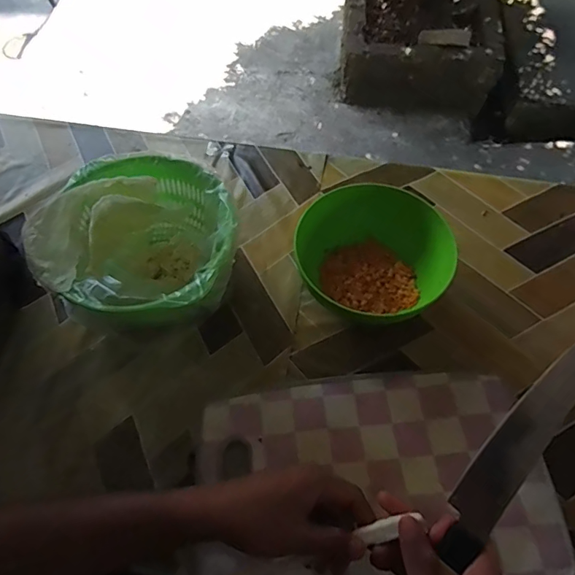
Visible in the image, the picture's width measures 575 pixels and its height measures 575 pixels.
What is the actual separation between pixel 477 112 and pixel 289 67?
0.96 meters

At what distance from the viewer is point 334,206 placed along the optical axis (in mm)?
604

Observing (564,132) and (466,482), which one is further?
(564,132)

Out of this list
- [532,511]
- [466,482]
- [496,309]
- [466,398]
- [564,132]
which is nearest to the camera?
[466,482]

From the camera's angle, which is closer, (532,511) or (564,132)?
(532,511)

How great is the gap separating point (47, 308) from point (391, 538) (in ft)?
1.55

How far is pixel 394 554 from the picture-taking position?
39.1cm

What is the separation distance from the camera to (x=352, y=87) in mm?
2147

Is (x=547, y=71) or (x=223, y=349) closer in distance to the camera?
(x=223, y=349)

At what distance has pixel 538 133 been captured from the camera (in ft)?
6.98

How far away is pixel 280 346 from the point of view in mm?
588

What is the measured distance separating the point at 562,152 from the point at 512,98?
351 millimetres

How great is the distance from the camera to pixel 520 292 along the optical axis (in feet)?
2.06

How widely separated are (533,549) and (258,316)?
1.200ft

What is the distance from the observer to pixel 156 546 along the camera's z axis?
39.9 cm

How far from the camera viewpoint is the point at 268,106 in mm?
2235

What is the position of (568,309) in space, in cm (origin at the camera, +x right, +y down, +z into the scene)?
(35.5, 2.6, 61.7)

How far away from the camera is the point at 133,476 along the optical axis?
0.51 metres

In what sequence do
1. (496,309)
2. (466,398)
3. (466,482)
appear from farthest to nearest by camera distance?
(496,309), (466,398), (466,482)

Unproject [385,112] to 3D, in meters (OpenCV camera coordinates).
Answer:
(0.467, -0.835, 2.207)

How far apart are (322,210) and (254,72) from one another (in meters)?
2.03

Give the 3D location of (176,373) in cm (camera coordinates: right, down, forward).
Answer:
(-13.4, 10.2, 56.3)

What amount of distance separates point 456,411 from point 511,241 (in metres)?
0.27
